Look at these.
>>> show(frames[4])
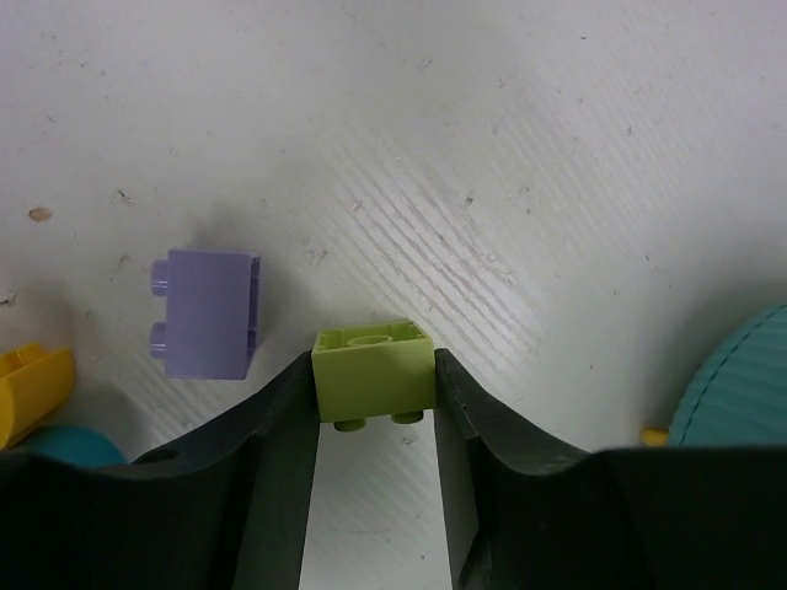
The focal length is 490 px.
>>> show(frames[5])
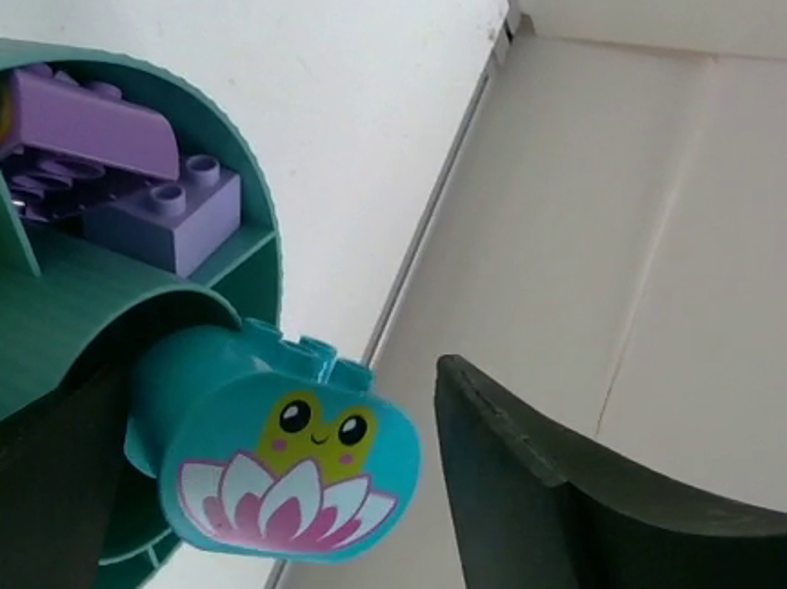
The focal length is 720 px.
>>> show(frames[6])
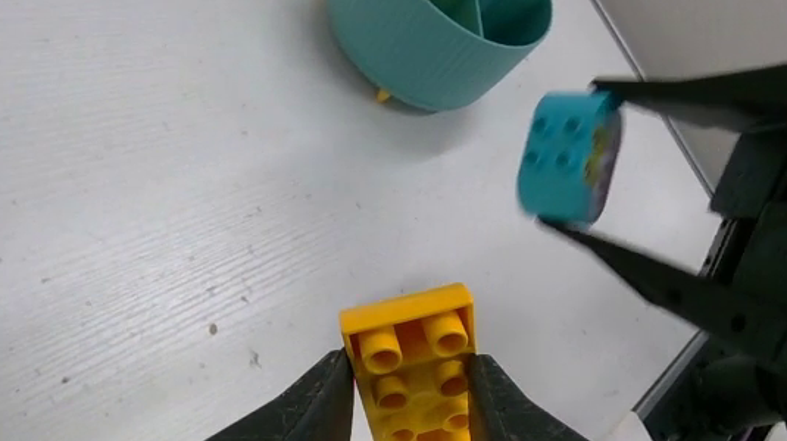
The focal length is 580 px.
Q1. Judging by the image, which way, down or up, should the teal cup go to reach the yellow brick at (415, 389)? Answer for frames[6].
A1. Down

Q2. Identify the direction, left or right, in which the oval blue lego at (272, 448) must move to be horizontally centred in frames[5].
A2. Right

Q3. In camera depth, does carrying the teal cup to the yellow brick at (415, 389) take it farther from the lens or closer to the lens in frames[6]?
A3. Closer

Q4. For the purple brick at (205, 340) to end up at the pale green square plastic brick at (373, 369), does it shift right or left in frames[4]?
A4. Right

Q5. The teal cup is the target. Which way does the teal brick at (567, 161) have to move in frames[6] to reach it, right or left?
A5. Left

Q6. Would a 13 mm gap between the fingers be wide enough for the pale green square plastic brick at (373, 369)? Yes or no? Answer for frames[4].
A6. No

